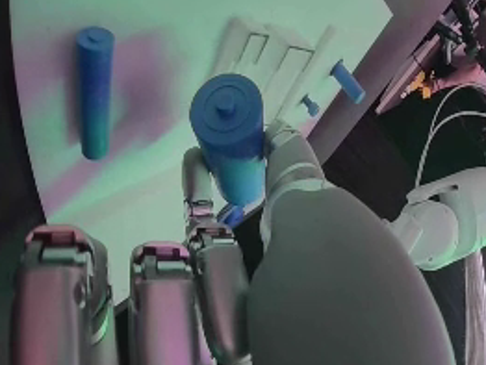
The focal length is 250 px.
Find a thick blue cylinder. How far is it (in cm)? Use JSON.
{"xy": [93, 45], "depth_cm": 6.8}
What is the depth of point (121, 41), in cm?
8.5
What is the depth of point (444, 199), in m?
0.32
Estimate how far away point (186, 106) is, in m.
0.15
